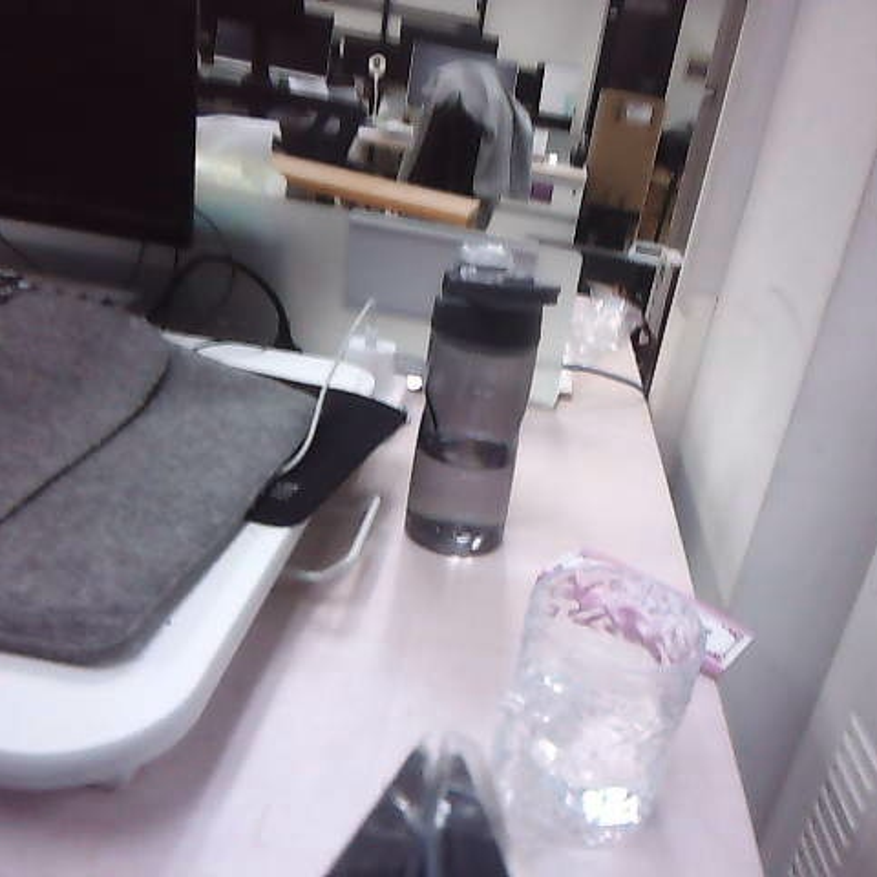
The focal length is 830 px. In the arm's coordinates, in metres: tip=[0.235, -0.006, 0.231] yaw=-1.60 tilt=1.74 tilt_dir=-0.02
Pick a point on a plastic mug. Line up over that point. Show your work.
Plastic mug: pixel (600, 698)
Spot straight below the gripper: below the picture
Error right in the picture ≈ 0.053 m
Error up in the picture ≈ 0.194 m
Picture right, in the arm's axes = (cos(yaw), sin(yaw)) = (cos(-1.60), sin(-1.60)) = (-0.029, -1.000)
Picture up, in the arm's axes = (-sin(yaw), cos(yaw)) = (1.000, -0.029)
Move = error right * picture right + error up * picture up = 0.053 * (-0.029, -1.000) + 0.194 * (1.000, -0.029) = (0.192, -0.059) m
Goal = tip + move = (0.235, -0.006) + (0.192, -0.059) = (0.427, -0.065) m
Length of the move = sqrt(0.192^2 + (-0.059)^2) = 0.201 m
Lined up before moving (within 0.02 m)? 0.201 >= 0.02, so no
